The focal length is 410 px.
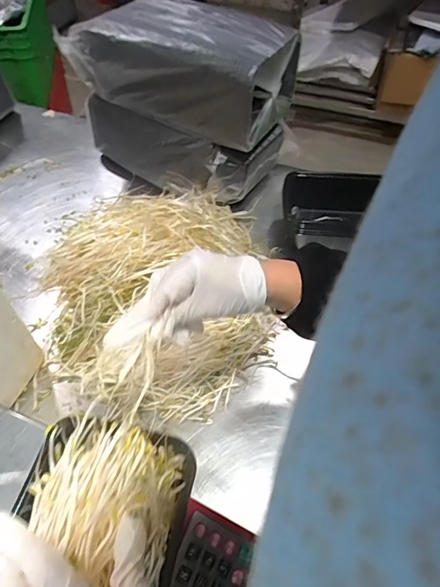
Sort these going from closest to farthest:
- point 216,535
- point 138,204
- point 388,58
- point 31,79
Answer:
1. point 216,535
2. point 138,204
3. point 31,79
4. point 388,58

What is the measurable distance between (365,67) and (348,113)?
243mm

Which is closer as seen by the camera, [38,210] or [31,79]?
[38,210]

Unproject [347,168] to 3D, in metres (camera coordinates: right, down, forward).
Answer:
(0.850, -0.835, 2.737)

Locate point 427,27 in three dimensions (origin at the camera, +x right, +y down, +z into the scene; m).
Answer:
(0.998, -1.279, 1.981)

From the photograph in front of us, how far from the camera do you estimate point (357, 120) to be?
2330mm

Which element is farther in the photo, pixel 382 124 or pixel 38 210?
pixel 382 124

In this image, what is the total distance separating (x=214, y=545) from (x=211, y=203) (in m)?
0.50

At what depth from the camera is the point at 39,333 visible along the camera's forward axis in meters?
0.57

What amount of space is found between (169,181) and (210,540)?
54.6 centimetres

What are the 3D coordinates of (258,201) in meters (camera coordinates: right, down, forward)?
(0.070, -0.166, 0.739)

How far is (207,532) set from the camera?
1.237 ft

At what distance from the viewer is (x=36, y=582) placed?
0.24m

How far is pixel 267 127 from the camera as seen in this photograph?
654 millimetres

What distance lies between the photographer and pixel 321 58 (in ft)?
7.58

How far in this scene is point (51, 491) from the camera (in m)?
0.29

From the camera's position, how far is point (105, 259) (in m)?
0.59

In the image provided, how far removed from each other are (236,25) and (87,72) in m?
0.24

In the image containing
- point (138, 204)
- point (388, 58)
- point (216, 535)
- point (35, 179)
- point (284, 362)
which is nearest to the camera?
point (216, 535)

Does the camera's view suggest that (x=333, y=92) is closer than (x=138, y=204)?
No

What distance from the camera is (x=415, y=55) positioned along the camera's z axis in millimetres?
1974

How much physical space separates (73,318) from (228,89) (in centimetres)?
37.8

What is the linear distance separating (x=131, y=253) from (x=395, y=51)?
2.16m
